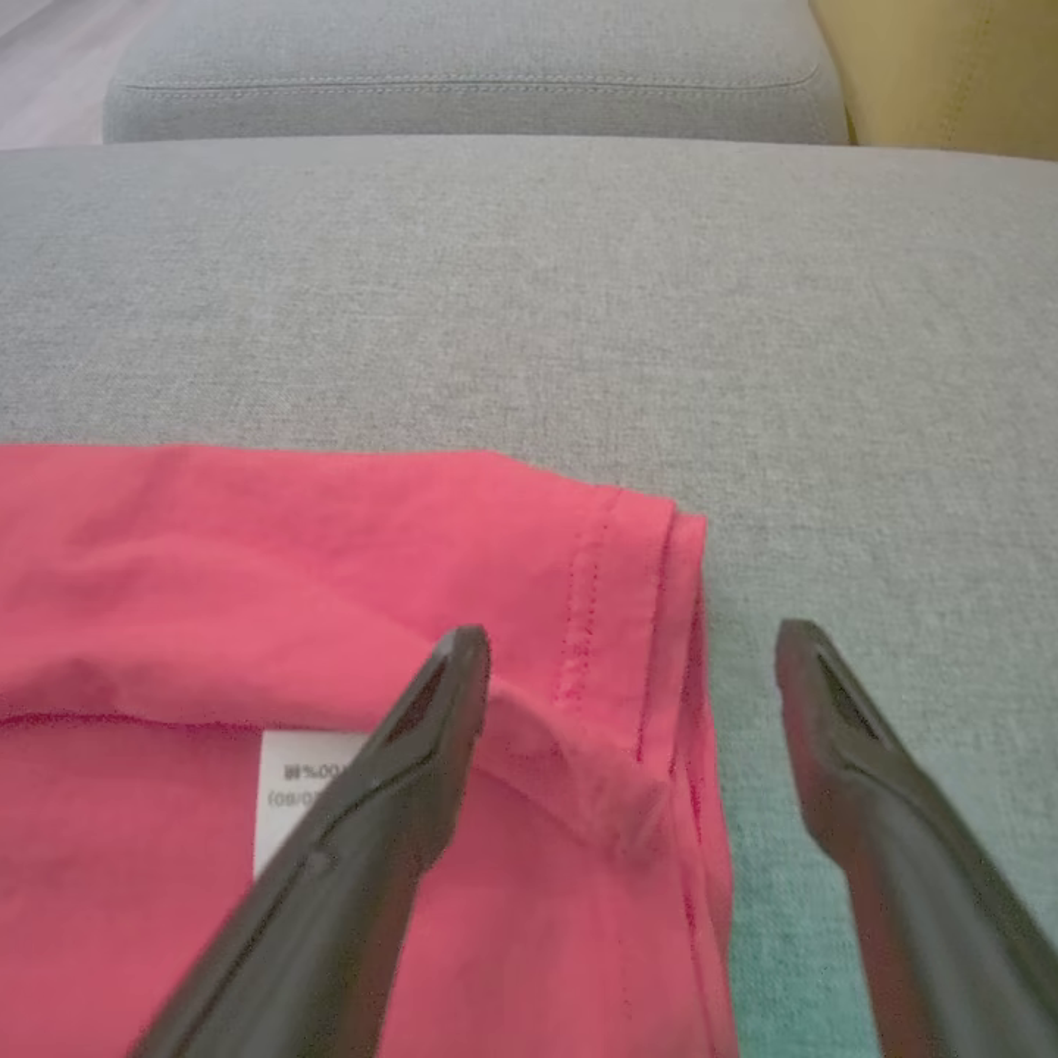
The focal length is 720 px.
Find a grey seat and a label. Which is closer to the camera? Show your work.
Grey seat: pixel (244, 68), depth ≈ 48.6 cm
Label: pixel (303, 754), depth ≈ 12.9 cm
Comparison: 12.9 < 48.6
Closer: label
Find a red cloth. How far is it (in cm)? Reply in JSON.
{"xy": [9, 634], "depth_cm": 14.3}
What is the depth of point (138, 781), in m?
0.134
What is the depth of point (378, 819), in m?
0.073
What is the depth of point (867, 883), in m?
0.075
